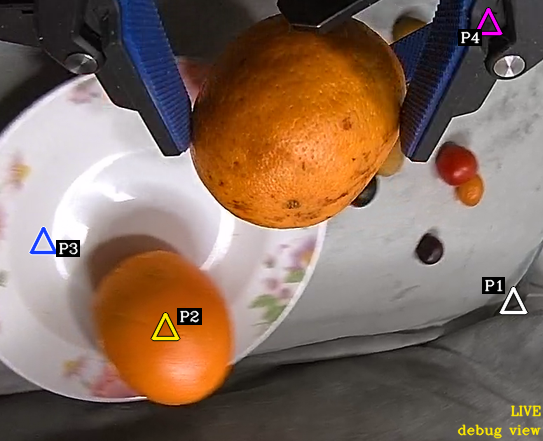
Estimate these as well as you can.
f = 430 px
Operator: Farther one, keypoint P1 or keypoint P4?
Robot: Keypoint P1
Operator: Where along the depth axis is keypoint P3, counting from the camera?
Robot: About 175 millimetres
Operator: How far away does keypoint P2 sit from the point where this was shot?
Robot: About 173 millimetres
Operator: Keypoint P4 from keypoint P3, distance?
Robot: About 184 millimetres
